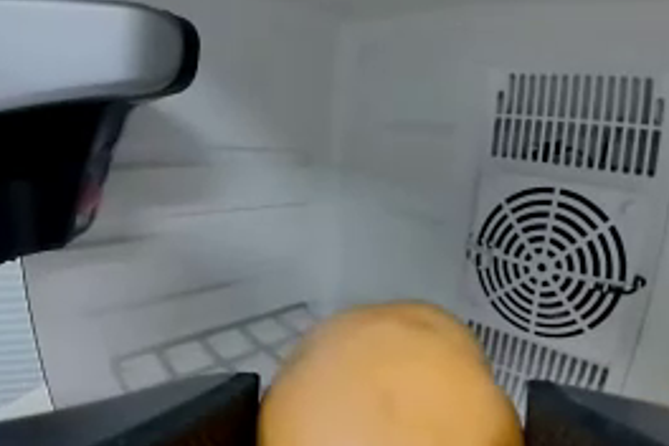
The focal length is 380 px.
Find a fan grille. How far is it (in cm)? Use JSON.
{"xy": [548, 254], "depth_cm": 18.3}
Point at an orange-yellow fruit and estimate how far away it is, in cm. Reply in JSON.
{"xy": [388, 439], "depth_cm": 6.5}
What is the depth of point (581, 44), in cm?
17.7
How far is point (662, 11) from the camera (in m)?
0.149
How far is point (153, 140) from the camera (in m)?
0.190
